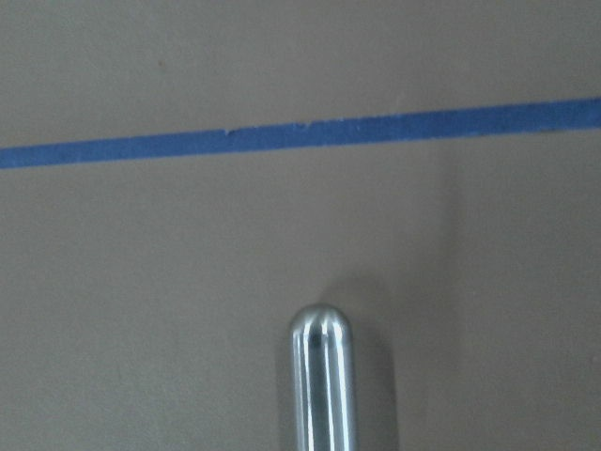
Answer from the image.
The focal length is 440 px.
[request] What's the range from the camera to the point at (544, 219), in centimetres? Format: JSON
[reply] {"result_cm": 16.3}
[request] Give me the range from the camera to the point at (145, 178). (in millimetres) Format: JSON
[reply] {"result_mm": 202}
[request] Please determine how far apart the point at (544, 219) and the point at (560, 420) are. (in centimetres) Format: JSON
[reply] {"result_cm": 7.6}
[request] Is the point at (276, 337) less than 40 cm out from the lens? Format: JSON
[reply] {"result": true}
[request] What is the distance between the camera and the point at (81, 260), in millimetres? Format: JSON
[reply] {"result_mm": 212}
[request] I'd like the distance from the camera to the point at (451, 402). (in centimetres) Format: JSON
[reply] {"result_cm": 17.2}
